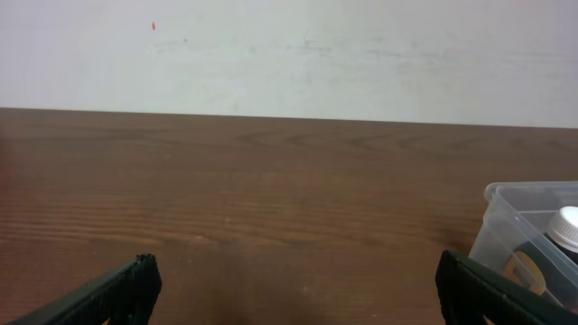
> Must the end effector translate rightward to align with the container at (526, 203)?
yes
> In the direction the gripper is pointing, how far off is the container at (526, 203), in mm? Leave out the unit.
163
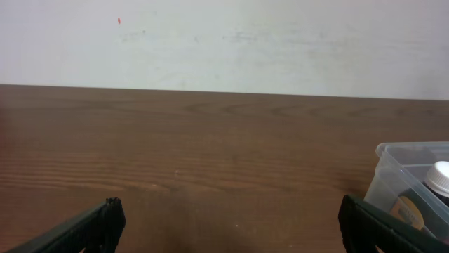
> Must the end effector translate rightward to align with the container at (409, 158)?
yes
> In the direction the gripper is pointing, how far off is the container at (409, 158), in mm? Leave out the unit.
162
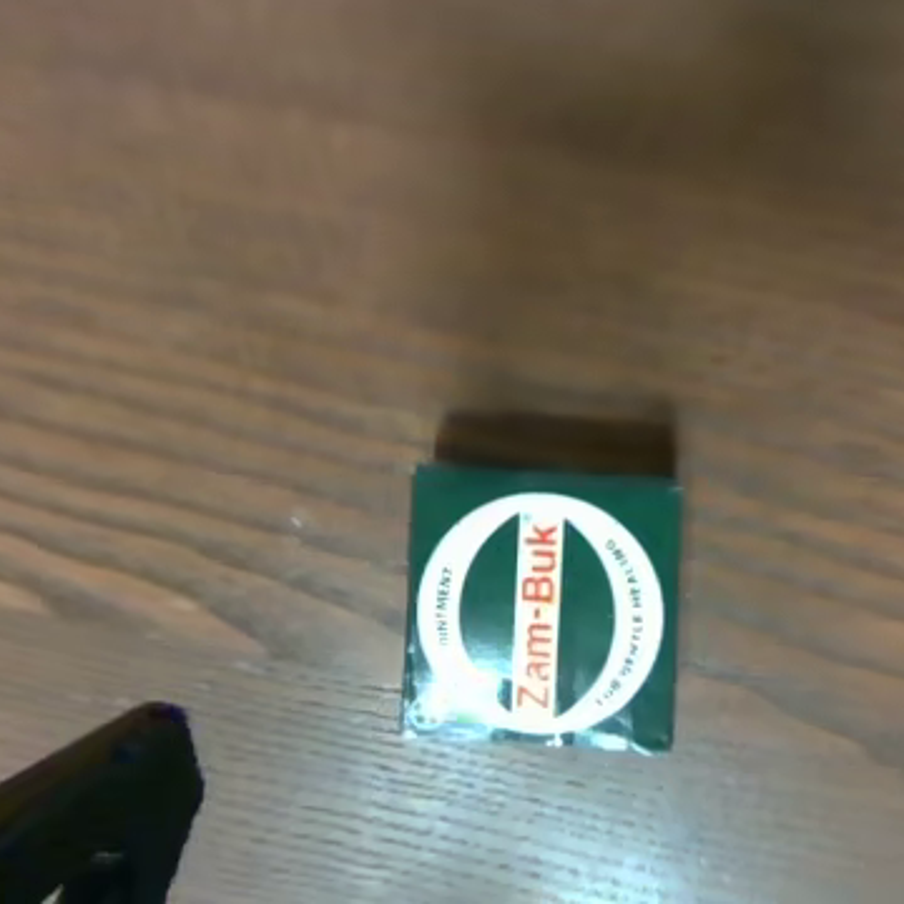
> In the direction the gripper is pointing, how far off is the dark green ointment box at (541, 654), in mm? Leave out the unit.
76
